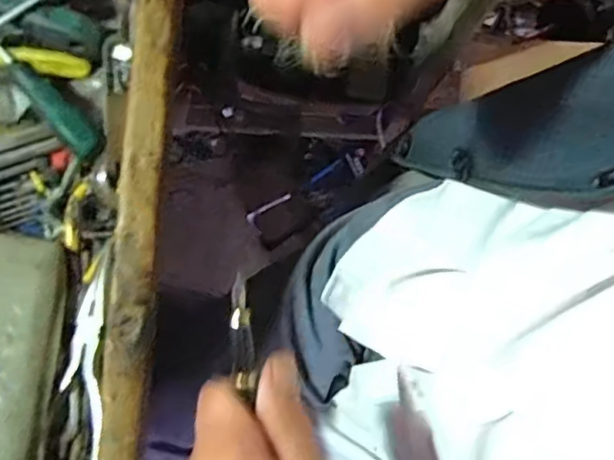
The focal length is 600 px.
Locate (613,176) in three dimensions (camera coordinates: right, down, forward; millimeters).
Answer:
(127, -22, 266)

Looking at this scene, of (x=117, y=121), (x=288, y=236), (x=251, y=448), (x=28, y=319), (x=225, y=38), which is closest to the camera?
(x=251, y=448)

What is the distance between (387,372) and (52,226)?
9.41 inches

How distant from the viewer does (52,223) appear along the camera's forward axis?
0.379m

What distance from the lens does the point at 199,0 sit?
891mm

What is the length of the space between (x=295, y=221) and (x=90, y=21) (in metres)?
0.669

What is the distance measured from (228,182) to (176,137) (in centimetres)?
12.1

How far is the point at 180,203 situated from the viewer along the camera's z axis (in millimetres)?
1030

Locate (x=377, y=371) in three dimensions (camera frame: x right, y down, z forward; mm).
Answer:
(46, 94, 405)

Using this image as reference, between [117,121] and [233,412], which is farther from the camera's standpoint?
[117,121]

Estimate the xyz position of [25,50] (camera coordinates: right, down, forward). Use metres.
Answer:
(-0.186, -0.119, 0.378)

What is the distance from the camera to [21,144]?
1.250 feet

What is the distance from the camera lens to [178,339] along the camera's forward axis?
0.484 m

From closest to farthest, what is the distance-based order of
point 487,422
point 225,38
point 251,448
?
1. point 251,448
2. point 487,422
3. point 225,38

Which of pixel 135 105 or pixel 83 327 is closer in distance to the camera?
pixel 135 105

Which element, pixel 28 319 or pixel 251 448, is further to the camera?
pixel 28 319

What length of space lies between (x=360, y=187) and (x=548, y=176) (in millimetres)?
742

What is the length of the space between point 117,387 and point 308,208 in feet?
2.523

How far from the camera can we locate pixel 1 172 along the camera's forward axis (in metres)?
0.375

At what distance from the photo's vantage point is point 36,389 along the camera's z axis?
33.2 centimetres

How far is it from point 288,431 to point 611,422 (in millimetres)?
131

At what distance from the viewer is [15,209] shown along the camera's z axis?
14.97 inches

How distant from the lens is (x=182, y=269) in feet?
3.343
